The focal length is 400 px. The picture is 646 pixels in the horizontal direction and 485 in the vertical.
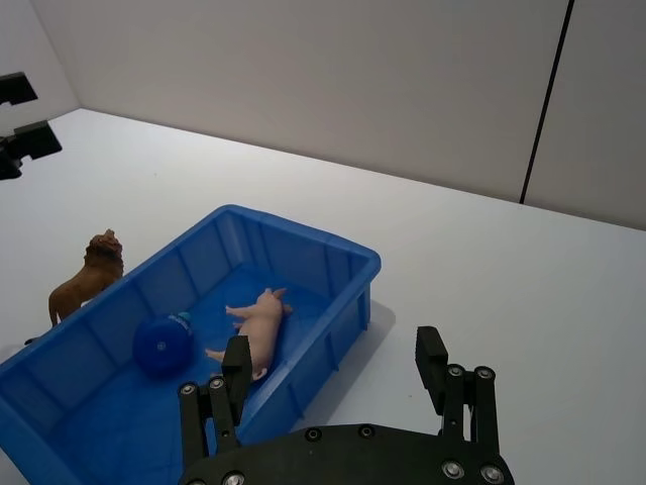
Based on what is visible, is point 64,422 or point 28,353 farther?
point 64,422

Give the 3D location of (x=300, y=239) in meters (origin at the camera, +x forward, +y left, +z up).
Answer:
(0.351, 0.018, 0.003)

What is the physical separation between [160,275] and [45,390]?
11.7 centimetres

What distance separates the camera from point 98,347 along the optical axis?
315 millimetres

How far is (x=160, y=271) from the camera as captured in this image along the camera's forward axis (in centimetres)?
34.7

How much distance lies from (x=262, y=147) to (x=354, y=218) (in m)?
0.263

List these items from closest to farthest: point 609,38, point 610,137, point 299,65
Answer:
1. point 609,38
2. point 610,137
3. point 299,65

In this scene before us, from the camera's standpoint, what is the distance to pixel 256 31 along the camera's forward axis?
1.794 feet

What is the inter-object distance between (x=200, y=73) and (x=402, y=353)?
1.812 feet

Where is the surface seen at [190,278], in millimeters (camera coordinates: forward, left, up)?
(376, 124, -33)

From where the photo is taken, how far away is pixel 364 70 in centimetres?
49.3

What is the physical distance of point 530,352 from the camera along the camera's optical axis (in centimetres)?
31.6

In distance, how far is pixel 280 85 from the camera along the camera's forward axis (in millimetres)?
576

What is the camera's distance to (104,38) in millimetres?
726

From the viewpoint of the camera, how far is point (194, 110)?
70.5cm

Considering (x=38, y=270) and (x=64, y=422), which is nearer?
(x=64, y=422)

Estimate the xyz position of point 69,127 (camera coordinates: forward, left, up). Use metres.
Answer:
(0.814, 0.520, 0.238)

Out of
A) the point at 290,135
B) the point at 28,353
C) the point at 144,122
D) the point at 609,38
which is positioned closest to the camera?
the point at 28,353

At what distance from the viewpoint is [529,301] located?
355 mm

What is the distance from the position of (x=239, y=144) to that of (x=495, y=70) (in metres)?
0.410

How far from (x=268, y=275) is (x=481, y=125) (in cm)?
29.2

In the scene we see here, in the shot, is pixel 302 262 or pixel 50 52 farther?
pixel 50 52

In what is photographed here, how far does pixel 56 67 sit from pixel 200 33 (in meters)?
0.458
